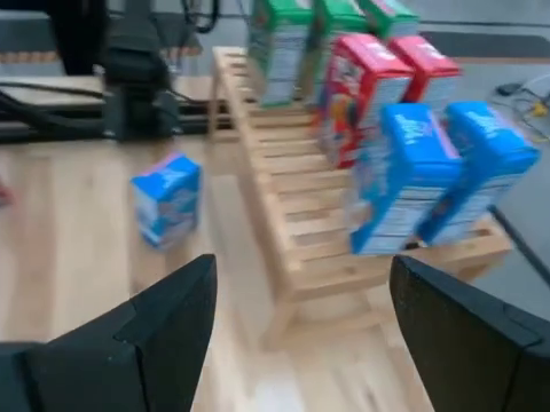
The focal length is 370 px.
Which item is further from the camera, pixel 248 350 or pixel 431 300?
pixel 248 350

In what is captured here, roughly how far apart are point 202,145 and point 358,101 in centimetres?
37.1

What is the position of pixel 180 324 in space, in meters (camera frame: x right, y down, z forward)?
(-0.019, 0.024, 0.075)

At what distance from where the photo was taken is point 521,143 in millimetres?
295

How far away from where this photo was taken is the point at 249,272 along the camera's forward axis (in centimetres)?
51.9

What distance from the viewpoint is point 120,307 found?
72 millimetres

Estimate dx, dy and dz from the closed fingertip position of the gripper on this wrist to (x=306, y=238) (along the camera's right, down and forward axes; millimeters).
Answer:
(21, 12, 245)

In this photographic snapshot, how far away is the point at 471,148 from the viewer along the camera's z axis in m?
0.310

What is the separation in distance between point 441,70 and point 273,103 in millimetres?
200

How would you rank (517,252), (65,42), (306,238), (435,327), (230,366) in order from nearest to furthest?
(435,327), (306,238), (230,366), (65,42), (517,252)

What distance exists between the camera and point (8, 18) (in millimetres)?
876

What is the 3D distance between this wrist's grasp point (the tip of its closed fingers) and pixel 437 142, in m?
0.212

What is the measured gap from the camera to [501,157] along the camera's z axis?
0.288 meters

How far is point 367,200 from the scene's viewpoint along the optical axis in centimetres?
32.5

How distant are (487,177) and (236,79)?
34.2cm

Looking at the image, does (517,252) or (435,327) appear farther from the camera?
(517,252)

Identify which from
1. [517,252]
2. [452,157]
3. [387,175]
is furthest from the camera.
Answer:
[517,252]

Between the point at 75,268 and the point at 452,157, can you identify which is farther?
the point at 75,268

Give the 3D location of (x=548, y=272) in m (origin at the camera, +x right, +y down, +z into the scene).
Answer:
(1.330, 0.326, 1.799)

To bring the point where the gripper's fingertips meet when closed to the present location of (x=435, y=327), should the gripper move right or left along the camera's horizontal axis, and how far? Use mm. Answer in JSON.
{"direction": "right", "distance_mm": 27}

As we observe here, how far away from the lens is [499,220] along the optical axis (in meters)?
1.984

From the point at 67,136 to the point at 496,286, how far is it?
180.5 centimetres

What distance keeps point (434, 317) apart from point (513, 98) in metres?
3.724

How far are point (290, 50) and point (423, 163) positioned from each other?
23.3 cm

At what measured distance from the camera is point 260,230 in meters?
0.570

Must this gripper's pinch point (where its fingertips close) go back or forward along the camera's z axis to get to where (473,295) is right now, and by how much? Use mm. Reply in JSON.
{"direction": "back", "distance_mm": 31}

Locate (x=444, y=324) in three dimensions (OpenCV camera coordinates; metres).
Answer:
(0.036, 0.025, 0.078)
